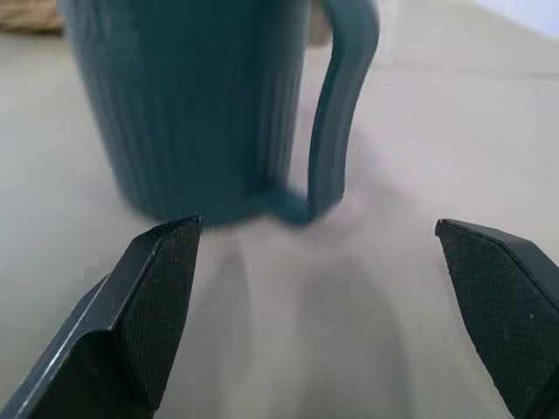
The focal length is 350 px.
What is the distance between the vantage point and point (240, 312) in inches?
4.33

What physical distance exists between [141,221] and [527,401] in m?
0.13

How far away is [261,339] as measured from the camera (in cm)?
10.4

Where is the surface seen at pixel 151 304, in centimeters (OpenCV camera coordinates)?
(-2.4, 1.8, 6.7)

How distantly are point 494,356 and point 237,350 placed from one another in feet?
0.21

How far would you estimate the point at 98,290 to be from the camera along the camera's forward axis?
0.06m

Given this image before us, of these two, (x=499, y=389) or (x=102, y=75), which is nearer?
(x=499, y=389)

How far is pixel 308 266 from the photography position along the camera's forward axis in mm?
126

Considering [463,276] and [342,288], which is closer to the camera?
[463,276]

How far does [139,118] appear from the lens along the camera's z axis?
0.349 ft

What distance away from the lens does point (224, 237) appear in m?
0.14

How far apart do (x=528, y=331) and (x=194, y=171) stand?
10.0 centimetres

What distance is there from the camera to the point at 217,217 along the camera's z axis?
0.437 feet

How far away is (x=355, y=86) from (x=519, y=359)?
77mm

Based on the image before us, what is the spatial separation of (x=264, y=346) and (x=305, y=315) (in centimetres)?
1.8

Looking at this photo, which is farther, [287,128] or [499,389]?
[287,128]

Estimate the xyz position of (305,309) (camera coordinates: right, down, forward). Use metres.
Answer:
(0.010, 0.033, 0.114)

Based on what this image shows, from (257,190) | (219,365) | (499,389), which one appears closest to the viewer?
(499,389)

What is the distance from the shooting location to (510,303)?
2.70 inches

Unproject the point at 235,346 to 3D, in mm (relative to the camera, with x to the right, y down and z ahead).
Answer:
(-12, 40, 101)

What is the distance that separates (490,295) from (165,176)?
0.10 meters

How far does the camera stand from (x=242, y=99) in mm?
106

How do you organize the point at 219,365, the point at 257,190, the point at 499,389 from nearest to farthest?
1. the point at 499,389
2. the point at 219,365
3. the point at 257,190
